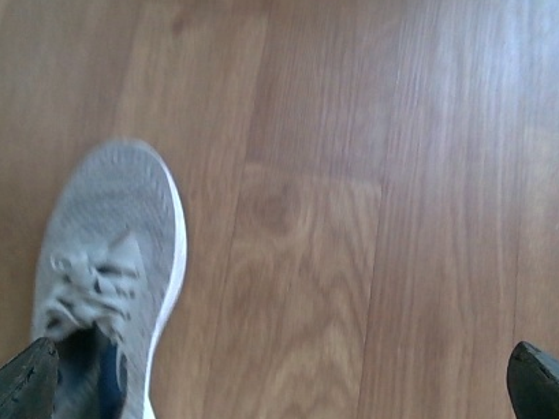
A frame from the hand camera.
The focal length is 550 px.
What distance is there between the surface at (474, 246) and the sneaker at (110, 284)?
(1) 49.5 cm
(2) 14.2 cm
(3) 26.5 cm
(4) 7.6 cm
(3)
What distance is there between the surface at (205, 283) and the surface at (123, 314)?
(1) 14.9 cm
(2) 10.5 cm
(2)
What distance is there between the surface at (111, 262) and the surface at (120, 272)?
0.8 cm.
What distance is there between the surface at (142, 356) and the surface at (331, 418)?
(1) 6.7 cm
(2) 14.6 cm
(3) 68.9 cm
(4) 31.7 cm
(2)
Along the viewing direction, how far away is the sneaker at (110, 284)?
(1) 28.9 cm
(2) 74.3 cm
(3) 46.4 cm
(1)
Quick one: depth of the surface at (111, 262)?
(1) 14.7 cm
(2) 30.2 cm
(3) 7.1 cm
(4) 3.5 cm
(2)
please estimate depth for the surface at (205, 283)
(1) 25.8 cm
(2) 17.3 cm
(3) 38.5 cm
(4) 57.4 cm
(3)
